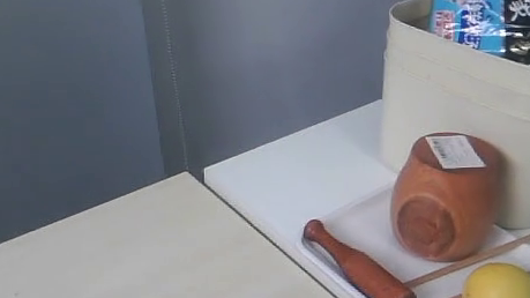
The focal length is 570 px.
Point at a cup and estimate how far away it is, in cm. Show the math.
Position in the image: (445, 202)
Endpoints: (437, 260), (455, 133)
Apparent span = sqrt((455 - 437)^2 + (260 - 133)^2) = 128 px
Real span: about 13.1 cm
Distance = focal length * real span / apparent span = 570 * 13.1 / 128 = 58.3 cm
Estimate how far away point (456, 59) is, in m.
0.579
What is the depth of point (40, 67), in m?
0.880
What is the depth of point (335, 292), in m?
0.573
